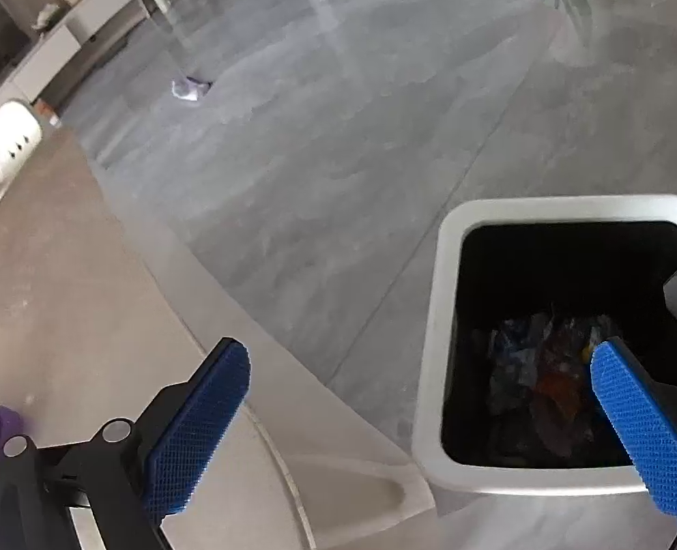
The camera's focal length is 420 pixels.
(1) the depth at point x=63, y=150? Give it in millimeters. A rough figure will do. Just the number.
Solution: 406
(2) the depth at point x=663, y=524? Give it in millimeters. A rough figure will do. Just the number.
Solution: 324
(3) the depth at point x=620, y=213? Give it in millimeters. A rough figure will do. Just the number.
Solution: 248
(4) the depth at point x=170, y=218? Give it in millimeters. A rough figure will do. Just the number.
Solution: 970
